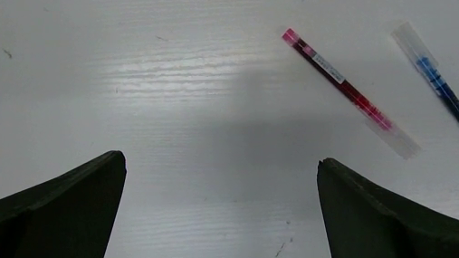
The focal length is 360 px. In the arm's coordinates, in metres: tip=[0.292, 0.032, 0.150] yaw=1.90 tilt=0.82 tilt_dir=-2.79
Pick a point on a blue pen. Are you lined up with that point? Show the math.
Blue pen: at (406, 35)
Spot straight below the gripper: (230, 132)
Error right in the image ≈ 0.137 m
Error up in the image ≈ 0.077 m
Image right, in the arm's axes = (cos(yaw), sin(yaw)) = (cos(1.90), sin(1.90)) = (-0.323, 0.946)
Image up, in the arm's axes = (-sin(yaw), cos(yaw)) = (-0.946, -0.323)
Move = error right × image right + error up × image up = 0.137 × (-0.323, 0.946) + 0.077 × (-0.946, -0.323) = (-0.117, 0.105) m
New position = tip + move = (0.292, 0.032) + (-0.117, 0.105) = (0.175, 0.137) m
Distance to move = √((-0.117)² + 0.105²) = 0.157 m
Lined up (within 0.02 m)? 0.157 ≥ 0.02, so no
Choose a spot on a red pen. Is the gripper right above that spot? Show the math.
Red pen: at (399, 141)
Spot straight below the gripper: (230, 132)
Error right in the image ≈ 0.136 m
Error up in the image ≈ -0.006 m
Image right, in the arm's axes = (cos(yaw), sin(yaw)) = (cos(1.90), sin(1.90)) = (-0.323, 0.946)
Image up, in the arm's axes = (-sin(yaw), cos(yaw)) = (-0.946, -0.323)
Move = error right × image right + error up × image up = 0.136 × (-0.323, 0.946) + (-0.006) × (-0.946, -0.323) = (-0.038, 0.131) m
New position = tip + move = (0.292, 0.032) + (-0.038, 0.131) = (0.254, 0.163) m
Distance to move = √((-0.038)² + 0.131²) = 0.136 m
Lined up (within 0.02 m)? 0.136 ≥ 0.02, so no
